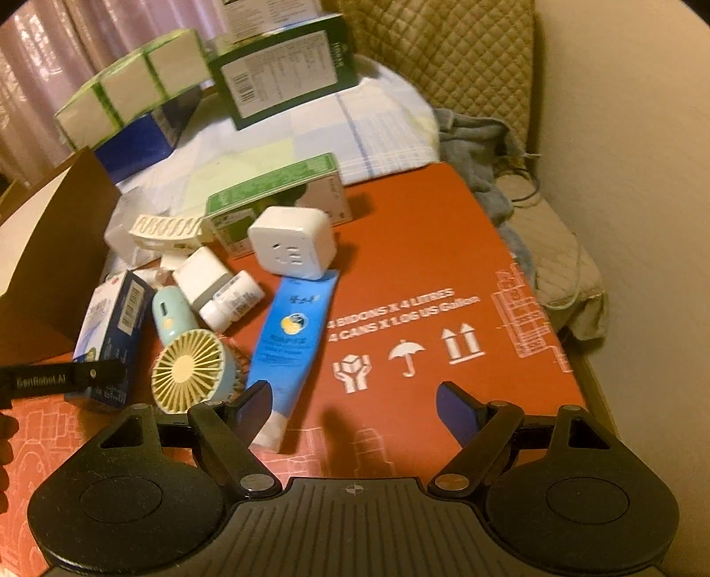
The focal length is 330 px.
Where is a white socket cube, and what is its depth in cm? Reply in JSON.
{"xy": [293, 247], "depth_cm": 23.1}
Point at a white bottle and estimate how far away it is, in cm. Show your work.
Position in the image: (231, 300)
Endpoints: (220, 290), (243, 316)
Apparent size = sqrt((243 - 220)**2 + (316 - 290)**2) = 35 px
Actual size ~ 2.6 cm
Depth = focal length * actual size / apparent size = 330 * 2.6 / 35 = 24.5 cm
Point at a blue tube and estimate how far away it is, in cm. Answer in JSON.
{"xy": [293, 329], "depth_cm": 22.9}
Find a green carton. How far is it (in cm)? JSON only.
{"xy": [275, 191], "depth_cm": 24.4}
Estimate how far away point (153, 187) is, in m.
0.395
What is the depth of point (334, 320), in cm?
23.7
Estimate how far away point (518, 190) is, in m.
0.698
